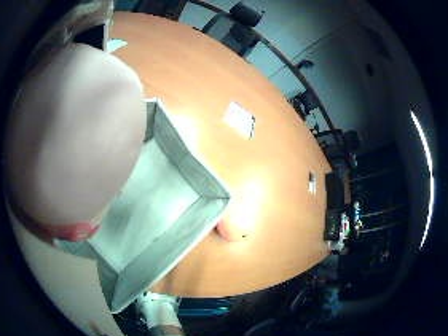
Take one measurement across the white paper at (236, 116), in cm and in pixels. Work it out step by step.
True span ≈ 16.5 cm
Edge pixels: (226, 109), (255, 130)
Apparent span = sqrt((255 - 226)^2 + (130 - 109)^2) = 36 px
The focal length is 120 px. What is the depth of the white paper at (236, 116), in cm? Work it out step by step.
Depth = focal length * true span / apparent span = 120 * 16.5 / 36 = 55.0 cm
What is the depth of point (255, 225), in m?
0.41
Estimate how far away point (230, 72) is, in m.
0.61
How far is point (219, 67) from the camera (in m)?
0.57
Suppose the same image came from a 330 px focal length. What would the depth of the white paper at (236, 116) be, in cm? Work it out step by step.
Depth = focal length * true span / apparent span = 330 * 16.5 / 36 = 151.2 cm
